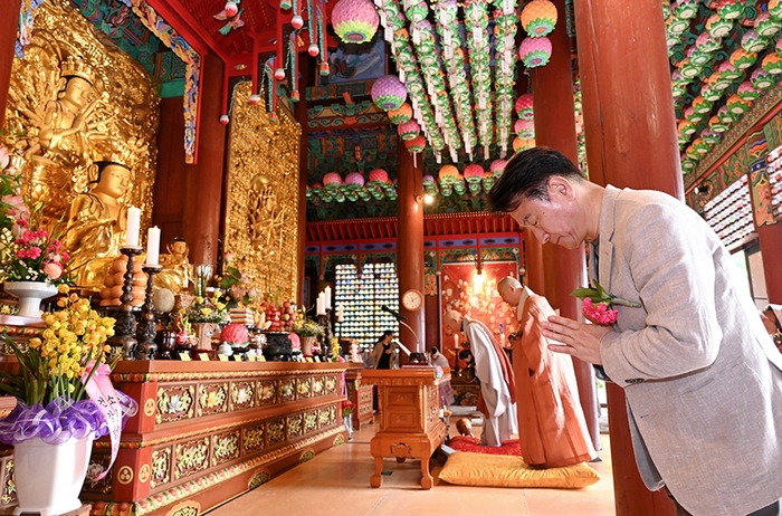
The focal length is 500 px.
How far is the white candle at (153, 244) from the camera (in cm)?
262.5
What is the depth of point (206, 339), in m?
3.256
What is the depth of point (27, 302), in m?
2.188
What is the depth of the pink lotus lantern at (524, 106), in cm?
703.1
